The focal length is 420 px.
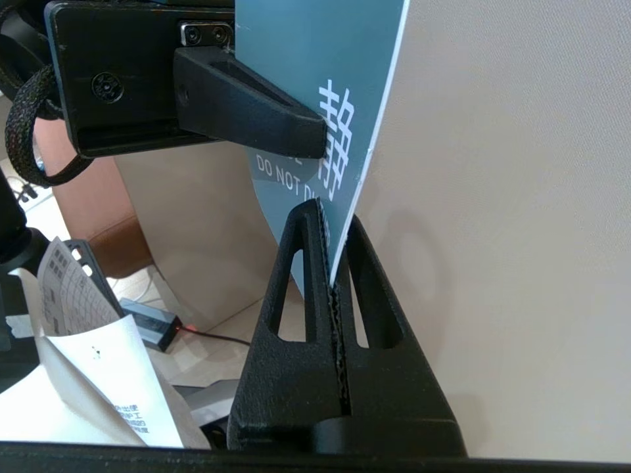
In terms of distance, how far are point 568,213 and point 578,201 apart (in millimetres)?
14

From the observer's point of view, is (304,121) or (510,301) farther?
(510,301)

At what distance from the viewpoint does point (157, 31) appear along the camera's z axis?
6.12 inches

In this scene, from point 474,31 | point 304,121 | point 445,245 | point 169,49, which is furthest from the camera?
point 445,245

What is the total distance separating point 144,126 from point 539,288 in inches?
14.04

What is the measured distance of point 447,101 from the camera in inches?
12.67

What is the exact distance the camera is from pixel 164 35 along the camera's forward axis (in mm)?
158

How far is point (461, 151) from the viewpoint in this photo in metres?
0.345

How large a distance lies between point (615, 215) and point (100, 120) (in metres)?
0.326

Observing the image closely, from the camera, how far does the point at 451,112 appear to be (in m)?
0.326

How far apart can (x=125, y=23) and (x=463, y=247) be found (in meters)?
0.356

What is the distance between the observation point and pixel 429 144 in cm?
36.1

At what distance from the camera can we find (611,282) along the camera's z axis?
332mm

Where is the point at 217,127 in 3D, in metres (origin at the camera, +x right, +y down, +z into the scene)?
(-0.037, -0.041, 0.154)

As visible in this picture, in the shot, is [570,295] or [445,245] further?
[445,245]

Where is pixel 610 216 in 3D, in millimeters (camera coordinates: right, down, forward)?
(205, -14, 301)

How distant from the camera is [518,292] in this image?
40.5 cm

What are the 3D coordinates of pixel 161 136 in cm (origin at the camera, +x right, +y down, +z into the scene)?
(-7.0, -4.5, 18.2)

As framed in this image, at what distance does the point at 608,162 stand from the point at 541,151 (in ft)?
0.131

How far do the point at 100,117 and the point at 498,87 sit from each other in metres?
0.254

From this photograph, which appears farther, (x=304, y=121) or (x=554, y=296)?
(x=554, y=296)

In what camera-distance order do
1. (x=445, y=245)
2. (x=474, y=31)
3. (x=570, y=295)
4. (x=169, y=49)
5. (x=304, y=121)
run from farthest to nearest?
(x=445, y=245)
(x=570, y=295)
(x=474, y=31)
(x=169, y=49)
(x=304, y=121)

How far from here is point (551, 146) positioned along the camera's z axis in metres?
0.296
